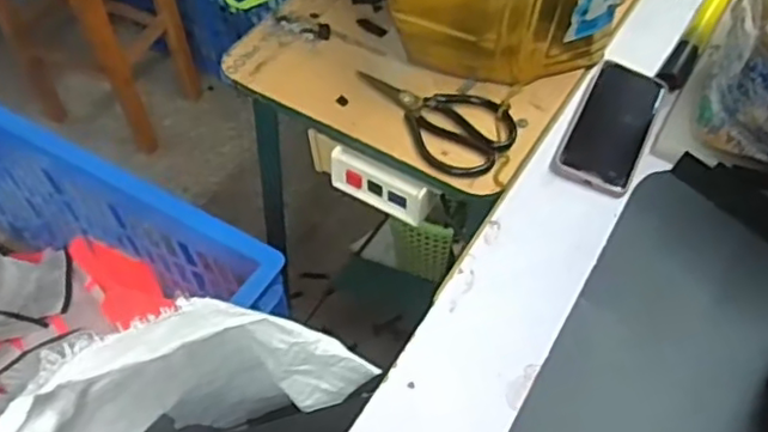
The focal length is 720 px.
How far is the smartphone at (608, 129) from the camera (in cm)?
73.8
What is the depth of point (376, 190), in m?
0.729
